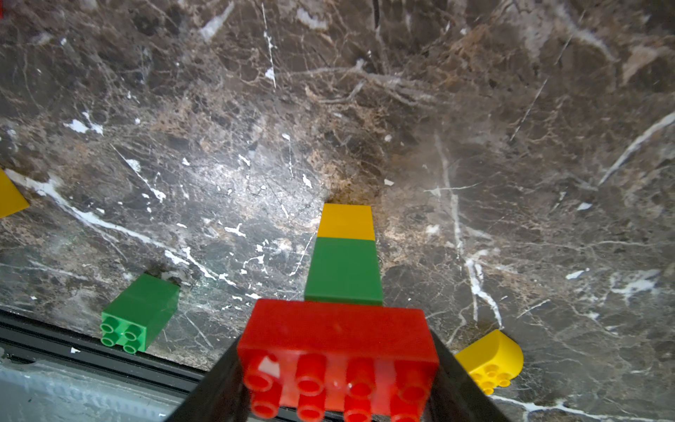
### How far does the arm still need to advance before the fingertips are even with the green brick at (137, 315) in centimetres? Round it. Answer in JSON.
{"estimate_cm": 6}

### If the jaws kept going straight ahead, would they pass within 3 cm of the yellow square at (345, 220)? Answer in JSON.
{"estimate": true}

### The green brick at (137, 315): left or right of the hand? Answer in JSON.
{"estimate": "left"}

### how far away is the yellow square at (345, 220) from the camera in this shot
Measure in centimetres. Round it. Answer in JSON.
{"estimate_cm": 14}

